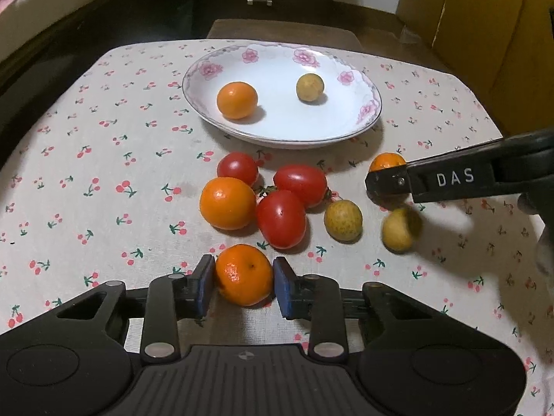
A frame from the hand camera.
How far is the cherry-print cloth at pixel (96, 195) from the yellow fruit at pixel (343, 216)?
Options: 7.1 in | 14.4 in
7.1 in
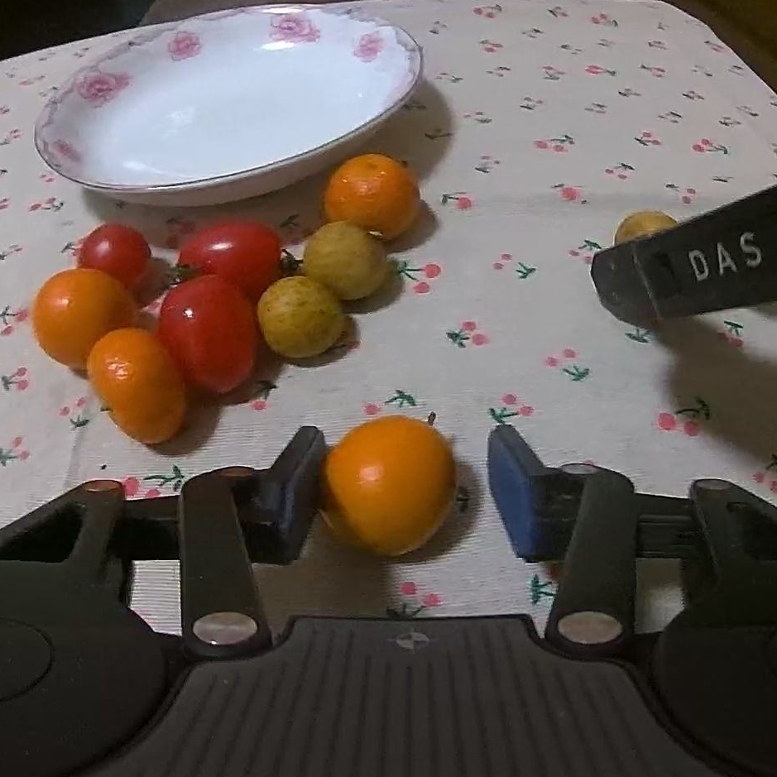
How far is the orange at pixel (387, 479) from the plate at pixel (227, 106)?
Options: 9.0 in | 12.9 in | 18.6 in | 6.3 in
9.0 in
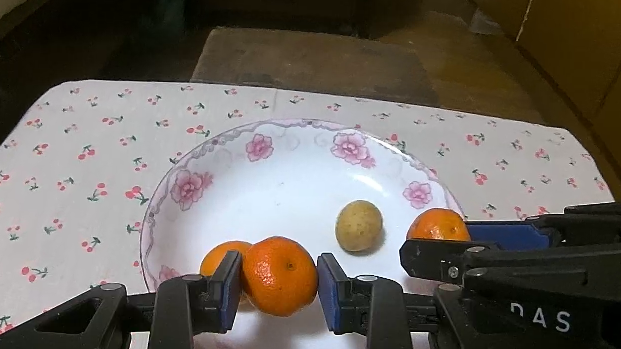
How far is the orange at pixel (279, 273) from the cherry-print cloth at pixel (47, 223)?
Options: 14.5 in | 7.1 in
7.1 in
